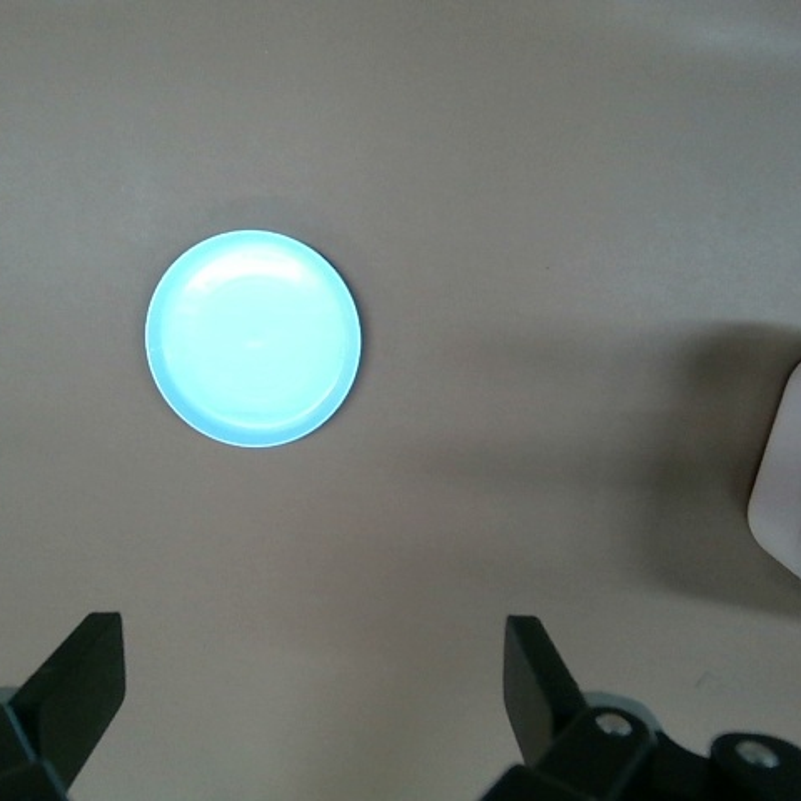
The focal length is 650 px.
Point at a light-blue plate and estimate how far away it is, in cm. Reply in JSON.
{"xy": [254, 321], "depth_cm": 56.5}
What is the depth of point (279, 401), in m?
0.577
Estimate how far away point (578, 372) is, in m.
0.568
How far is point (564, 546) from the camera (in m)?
0.596
